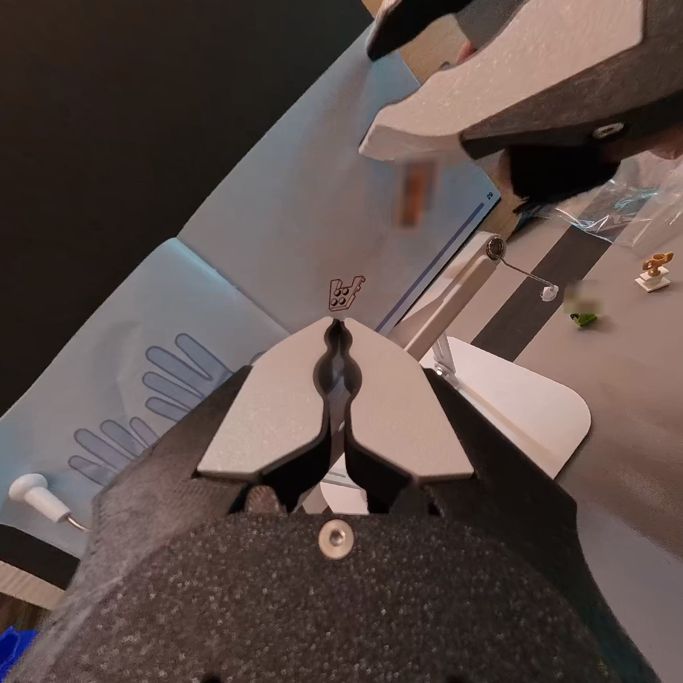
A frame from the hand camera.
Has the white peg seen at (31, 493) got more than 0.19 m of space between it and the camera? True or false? False
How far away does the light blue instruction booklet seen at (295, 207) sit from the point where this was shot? 0.130 m
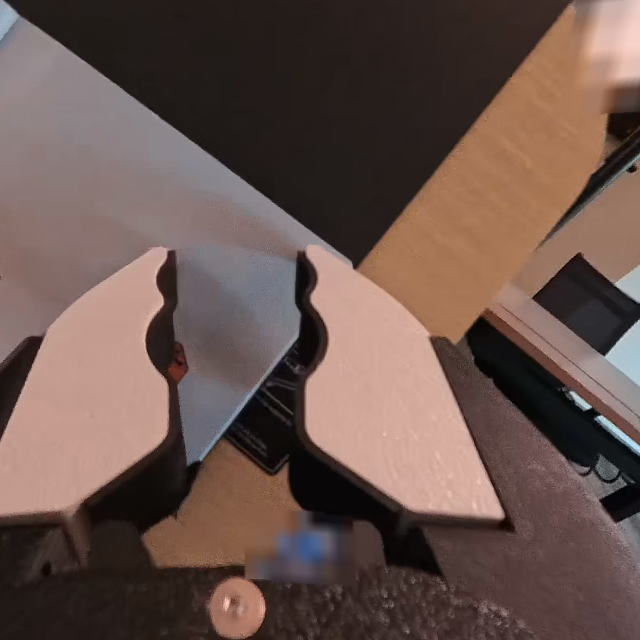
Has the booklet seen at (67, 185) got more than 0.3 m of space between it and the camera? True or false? False
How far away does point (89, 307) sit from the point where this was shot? 0.094 m
